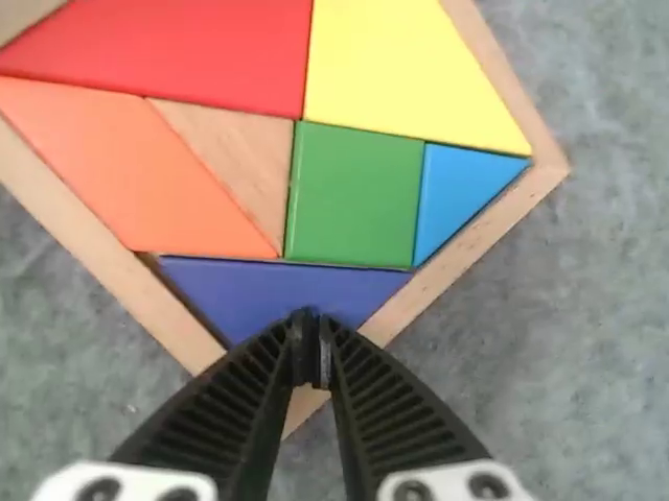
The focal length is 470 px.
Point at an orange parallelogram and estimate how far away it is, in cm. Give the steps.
Location: (125, 168)
Opposite edges: (93, 210), (176, 131)
Size in the image = sqrt((176 - 93)^2 + (210 - 131)^2) = 115 px
Physical size: about 2.6 cm
Distance from the camera = focal length * physical size / size in the image = 470 * 2.6 / 115 = 10.6 cm
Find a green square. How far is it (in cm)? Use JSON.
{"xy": [355, 192], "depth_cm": 12.3}
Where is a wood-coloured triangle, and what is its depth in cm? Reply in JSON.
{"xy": [235, 157], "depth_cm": 11.5}
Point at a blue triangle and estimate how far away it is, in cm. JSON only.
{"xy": [460, 192], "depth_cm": 13.2}
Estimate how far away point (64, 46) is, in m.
0.104
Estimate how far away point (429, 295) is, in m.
0.133
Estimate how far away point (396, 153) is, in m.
0.126
